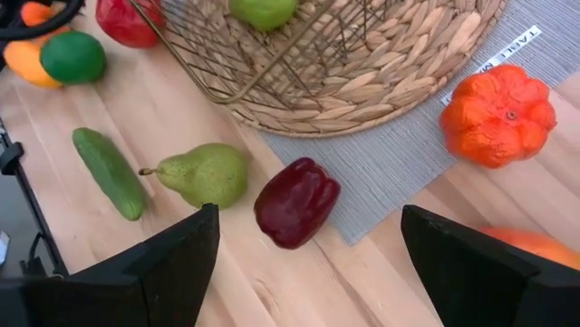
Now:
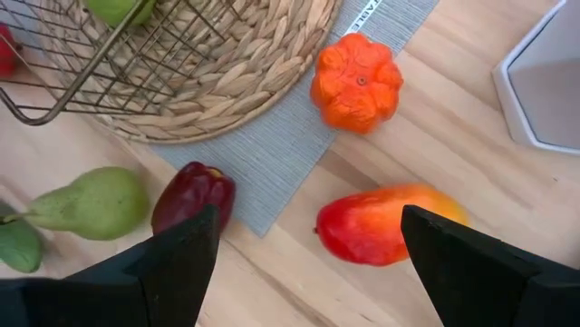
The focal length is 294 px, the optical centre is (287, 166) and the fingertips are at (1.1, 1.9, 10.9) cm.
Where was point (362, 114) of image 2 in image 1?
[501, 149]
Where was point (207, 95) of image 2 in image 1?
[328, 97]
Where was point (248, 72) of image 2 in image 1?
[376, 82]
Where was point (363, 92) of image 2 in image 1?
[511, 127]
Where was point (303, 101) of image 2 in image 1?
[424, 121]
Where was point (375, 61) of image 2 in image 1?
[532, 98]
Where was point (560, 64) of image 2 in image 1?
out of view
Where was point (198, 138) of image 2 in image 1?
[309, 135]
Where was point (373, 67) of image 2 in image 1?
[528, 104]
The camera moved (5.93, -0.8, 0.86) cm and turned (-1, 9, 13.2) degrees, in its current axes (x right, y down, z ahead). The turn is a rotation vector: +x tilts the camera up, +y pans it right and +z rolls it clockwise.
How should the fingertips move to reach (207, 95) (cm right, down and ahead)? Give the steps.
Match in image 1: (328, 97)
Lens distortion: small
With the camera's turn undone = (328, 97) rotated by (1, -9, -13.2) degrees = (265, 90)
Disparity in x = 265 - 207 = 58 px
Pixels from centre = 265 - 287 = -22 px
Depth = (focal length * move right - pixels from centre * move ahead) / disparity = (294 * 5.93 - (-22) * 0.86) / 58 = (1743.42 - (-18.92)) / 58 = 1762.34 / 58 = 30.4 cm
Right of the camera = (x - centre x) * depth / focal length = (207 - 287) * 30.4 / 294 = -8.3 cm
Down from the camera = (y - centre y) * depth / focal length = (95 - 166) * 30.4 / 294 = -7.3 cm
From the fingertips = (right, down, depth) - fingertips = (-8.3, -7.3, 30.4) - (1.1, 1.9, 10.9) = (-9.4, -9.2, 19.5) cm
Between the fingers? no
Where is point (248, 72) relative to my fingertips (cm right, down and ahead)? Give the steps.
Match in image 1: (376, 82)
Lens distortion: small
With the camera's turn undone = (376, 82) rotated by (1, -9, -13.2) degrees = (307, 66)
Disparity in x = 307 - 248 = 59 px
Pixels from centre = 307 - 287 = 20 px
Depth = (focal length * move right - pixels from centre * move ahead) / disparity = (294 * 5.93 - 20 * 0.86) / 59 = (1743.42 - 17.2) / 59 = 1726.22 / 59 = 29.3 cm
Right of the camera = (x - centre x) * depth / focal length = (248 - 287) * 29.3 / 294 = -3.9 cm
Down from the camera = (y - centre y) * depth / focal length = (72 - 166) * 29.3 / 294 = -9.4 cm
From the fingertips = (right, down, depth) - fingertips = (-3.9, -9.4, 29.3) - (1.1, 1.9, 10.9) = (-5.0, -11.3, 18.4) cm
Between the fingers? no
